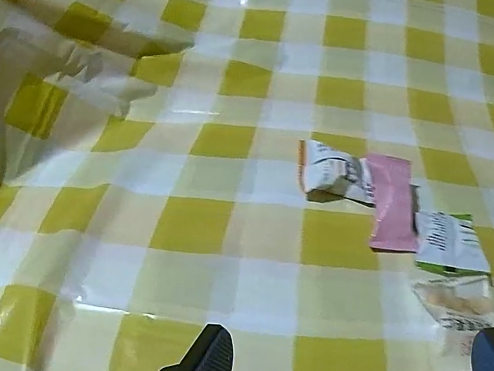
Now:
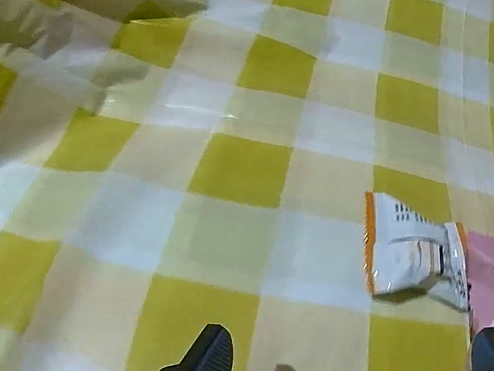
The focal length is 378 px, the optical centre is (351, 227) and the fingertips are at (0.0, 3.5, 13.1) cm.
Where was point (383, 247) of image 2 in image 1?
[309, 167]
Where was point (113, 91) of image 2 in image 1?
[134, 103]
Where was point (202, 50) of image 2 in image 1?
[192, 73]
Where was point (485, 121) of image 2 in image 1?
[402, 98]
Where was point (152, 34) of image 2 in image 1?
[157, 65]
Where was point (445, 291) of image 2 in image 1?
[355, 192]
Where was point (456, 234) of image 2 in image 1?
[367, 161]
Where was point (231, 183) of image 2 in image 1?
[216, 148]
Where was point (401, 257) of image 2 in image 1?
[320, 170]
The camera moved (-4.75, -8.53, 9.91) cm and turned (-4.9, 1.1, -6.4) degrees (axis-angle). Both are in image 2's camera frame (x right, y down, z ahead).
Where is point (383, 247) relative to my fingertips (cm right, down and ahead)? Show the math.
In image 1: (309, 167)
Lens distortion: small
Corrected for the turn = (309, 167) rotated by (4.9, -1.1, 6.4) degrees = (310, 128)
Disparity in y = 128 - 247 = -119 px
Pixels from centre = 128 - 227 = -99 px
Depth = (focal length * move down - pixels from centre * move ahead) / disparity = (378 * (-8.53) - (-99) * 9.91) / (-119) = (-3224.34 - (-981.09)) / (-119) = -2243.25 / (-119) = 18.9 cm
Right of the camera = (x - centre x) * depth / focal length = (383 - 351) * 18.9 / 378 = 1.6 cm
Down from the camera = (y - centre y) * depth / focal length = (247 - 227) * 18.9 / 378 = 1.0 cm
Offset = (right, down, depth) - fingertips = (1.6, 1.0, 18.9) - (0.0, 3.5, 13.1) = (1.6, -2.5, 5.8) cm
Between the fingers? no
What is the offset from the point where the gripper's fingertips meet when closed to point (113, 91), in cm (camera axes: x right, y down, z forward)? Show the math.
In image 1: (134, 103)
Lens distortion: too large to triangulate
Depth by eye ~ 21.9 cm
Right of the camera ~ -17.0 cm
Down from the camera ~ -9.7 cm
Offset = (right, down, depth) - fingertips = (-17.0, -9.7, 21.9) - (0.0, 3.5, 13.1) = (-17.0, -13.2, 8.8) cm
Between the fingers? no
